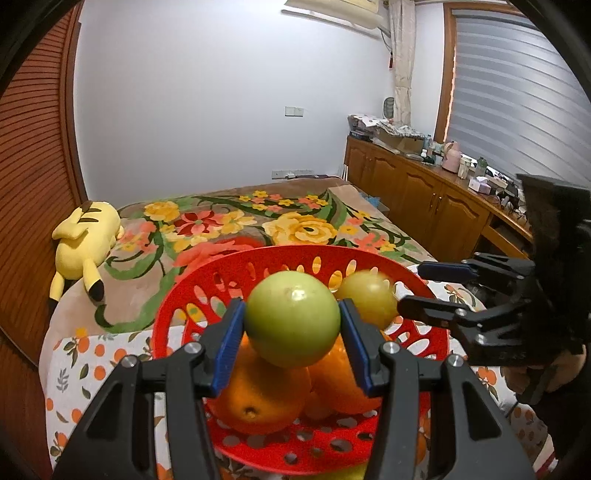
<question>How much distance separates the camera from the green fruit at x=291, y=317?</question>
<answer>about 9.2 centimetres</answer>
<question>So is the red perforated basket at x=295, y=251 further from the camera than 50 centimetres, would you say?</question>
<answer>no</answer>
<question>If you measured from the camera, how much farther would the spot at pixel x=139, y=230 be than the spot at pixel x=242, y=309?</question>
<answer>about 75.1 centimetres</answer>
<question>Q: distance between the red perforated basket at x=295, y=251 and the green fruit at x=291, y=317?</question>
<answer>about 18.0 centimetres</answer>
<question>Give the 3D distance separating the spot at pixel x=118, y=226 and the spot at pixel x=154, y=263.</question>
<answer>about 28.4 centimetres</answer>
